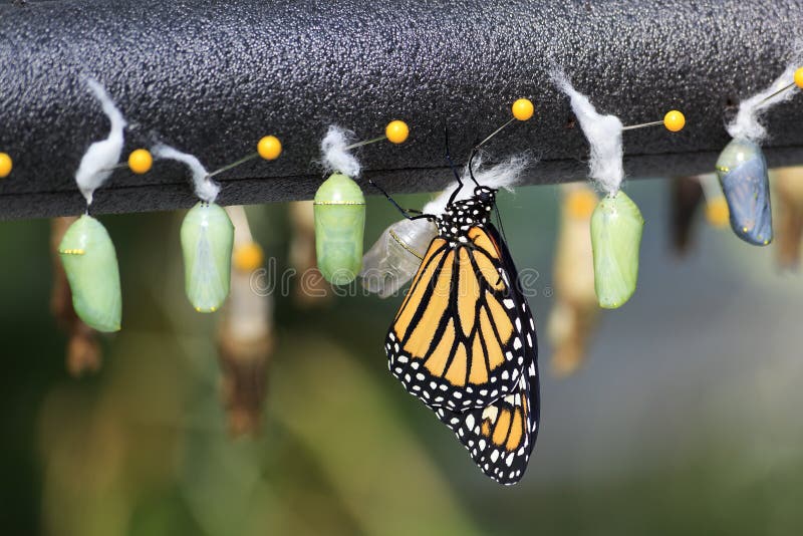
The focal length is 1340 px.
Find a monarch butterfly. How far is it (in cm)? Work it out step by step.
Position in the image: (472, 338)
Edge pixels: (472, 155), (496, 480)
Span in the image = √((496 - 472)² + (480 - 155)²) = 326 px
Real span ≈ 6.6 cm
Depth = focal length × real span / span in the image = 1340 × 6.6 / 326 = 27.1 cm
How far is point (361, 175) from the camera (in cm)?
24.7
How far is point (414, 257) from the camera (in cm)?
26.9
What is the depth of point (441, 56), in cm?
24.5
